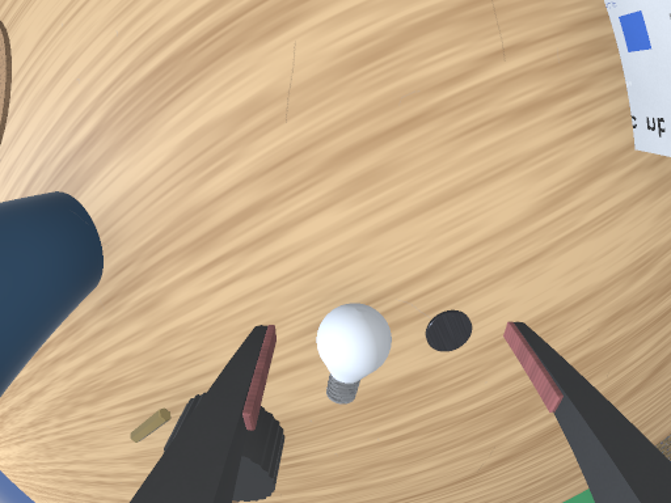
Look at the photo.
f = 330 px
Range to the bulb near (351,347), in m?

Roughly 0.100 metres

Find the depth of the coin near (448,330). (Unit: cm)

Roughly 12.3 centimetres

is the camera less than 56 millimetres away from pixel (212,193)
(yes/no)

No

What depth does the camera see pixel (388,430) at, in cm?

Roughly 14.8 centimetres

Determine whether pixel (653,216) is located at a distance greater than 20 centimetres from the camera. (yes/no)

No

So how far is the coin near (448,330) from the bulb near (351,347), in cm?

Roughly 4.5 centimetres

